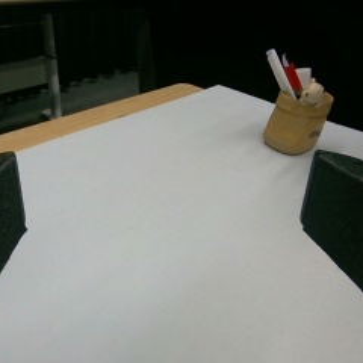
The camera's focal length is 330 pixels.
Input: What's the depth of the surface at (29, 23) in this frame?
Output: about 195.8 cm
Input: What's the depth of the tan pen cup located at (297, 123) in this frame?
Output: about 47.2 cm
Input: What's the depth of the surface at (70, 100) in this frame?
Output: about 226.8 cm
Input: What's the depth of the surface at (94, 114) in this frame?
Output: about 59.0 cm
Input: What's the depth of the surface at (17, 135) in this frame?
Output: about 49.5 cm
